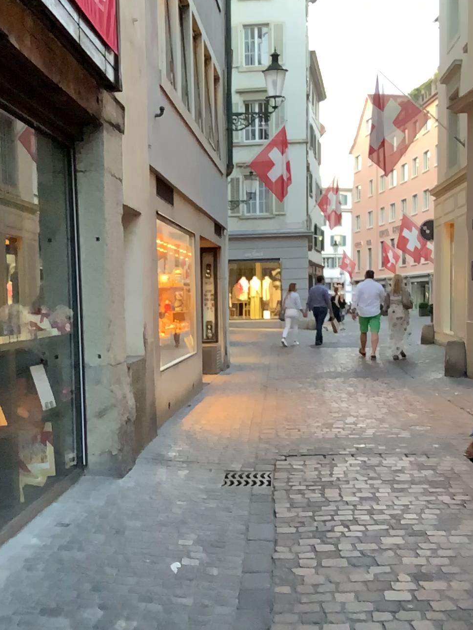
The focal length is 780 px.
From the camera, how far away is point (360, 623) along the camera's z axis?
3.08m

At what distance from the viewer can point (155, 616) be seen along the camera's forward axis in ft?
10.4

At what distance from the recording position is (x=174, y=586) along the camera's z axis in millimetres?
3523

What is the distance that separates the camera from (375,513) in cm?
459

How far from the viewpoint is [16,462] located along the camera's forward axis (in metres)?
4.62

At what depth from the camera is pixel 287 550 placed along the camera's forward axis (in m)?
4.04

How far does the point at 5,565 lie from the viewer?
12.1 ft

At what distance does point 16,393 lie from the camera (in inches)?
180
